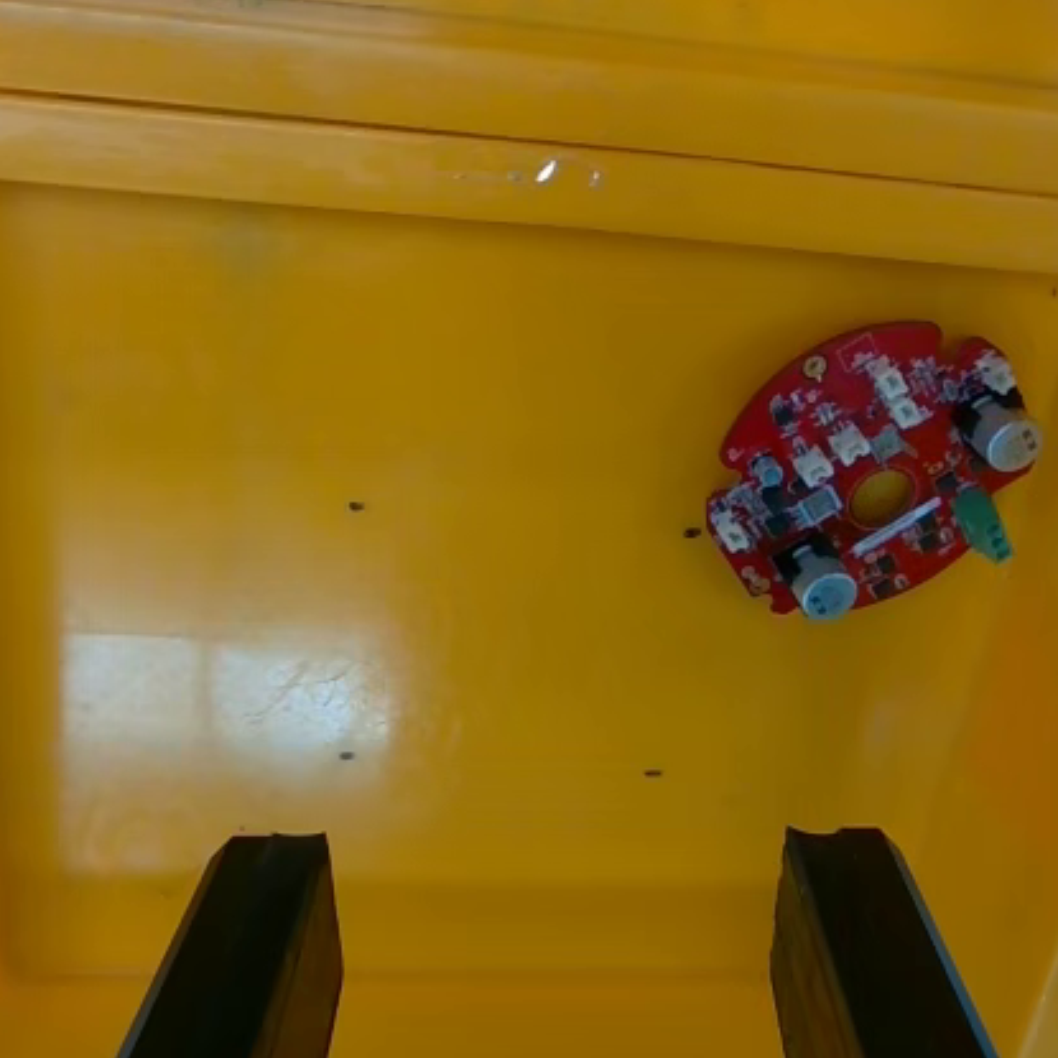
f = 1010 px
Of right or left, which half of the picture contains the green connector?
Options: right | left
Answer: right
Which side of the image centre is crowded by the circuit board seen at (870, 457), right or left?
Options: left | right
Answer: right
